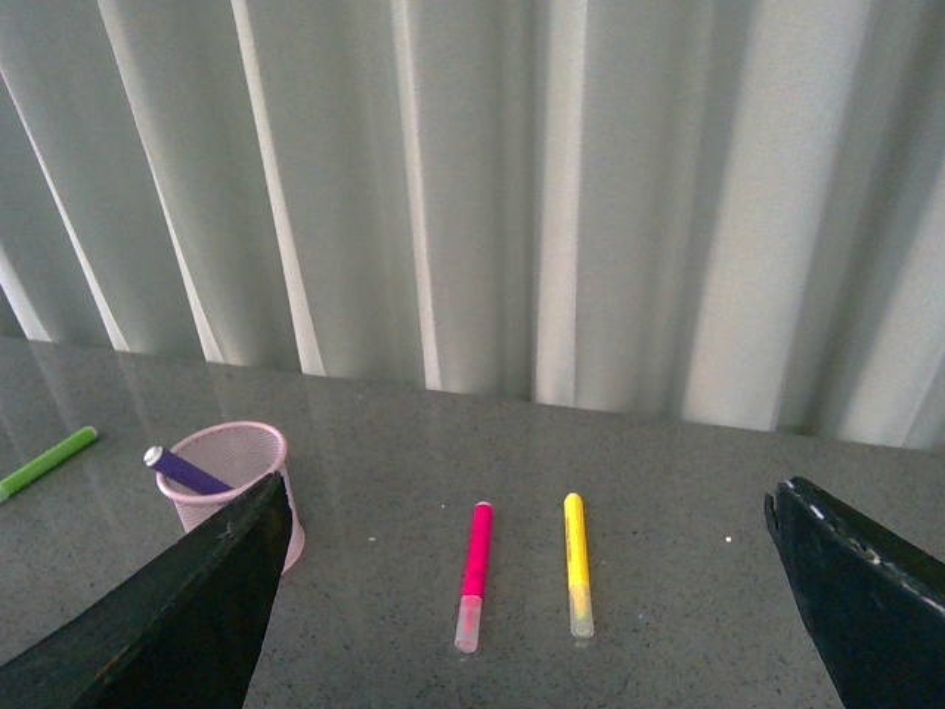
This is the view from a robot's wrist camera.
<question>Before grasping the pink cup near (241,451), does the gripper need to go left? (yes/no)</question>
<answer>yes</answer>
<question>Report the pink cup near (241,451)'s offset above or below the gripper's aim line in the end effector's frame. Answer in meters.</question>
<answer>down: 0.234 m</answer>
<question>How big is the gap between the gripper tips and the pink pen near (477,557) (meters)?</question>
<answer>about 0.377 m</answer>
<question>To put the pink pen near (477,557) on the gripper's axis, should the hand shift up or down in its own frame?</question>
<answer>down</answer>
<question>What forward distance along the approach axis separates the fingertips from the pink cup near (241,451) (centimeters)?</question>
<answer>about 30.2 cm</answer>
